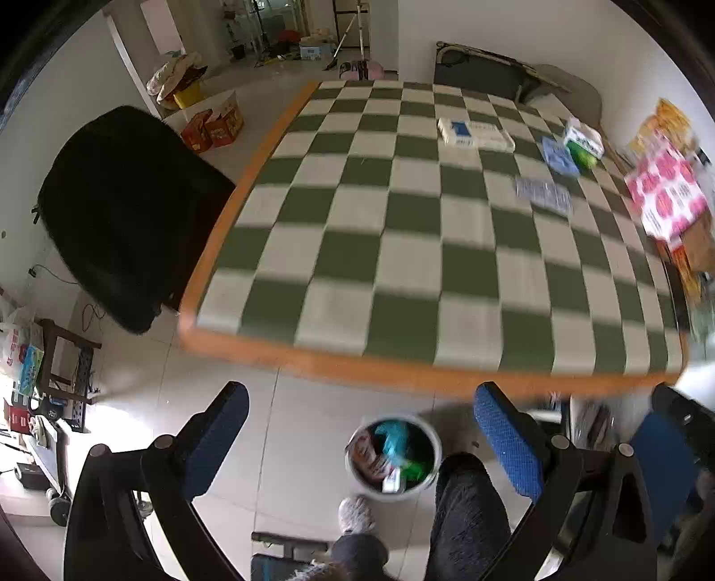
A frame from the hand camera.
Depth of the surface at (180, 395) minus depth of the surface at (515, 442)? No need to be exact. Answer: ~90 cm
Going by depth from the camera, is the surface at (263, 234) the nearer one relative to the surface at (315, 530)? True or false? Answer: true
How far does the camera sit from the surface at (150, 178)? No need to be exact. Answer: ~57 cm
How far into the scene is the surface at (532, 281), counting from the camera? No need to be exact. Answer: ~29 cm
